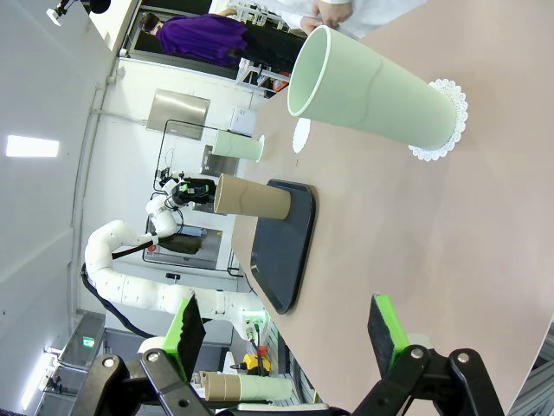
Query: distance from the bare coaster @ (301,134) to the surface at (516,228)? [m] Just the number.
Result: 0.557
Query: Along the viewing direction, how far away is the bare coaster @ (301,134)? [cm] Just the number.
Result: 70.4
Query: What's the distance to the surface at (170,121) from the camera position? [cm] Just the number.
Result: 415.0
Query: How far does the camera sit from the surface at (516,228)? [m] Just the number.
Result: 0.202
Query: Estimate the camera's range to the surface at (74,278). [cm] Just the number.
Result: 377.6
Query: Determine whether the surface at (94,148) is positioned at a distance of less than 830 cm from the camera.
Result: Yes.
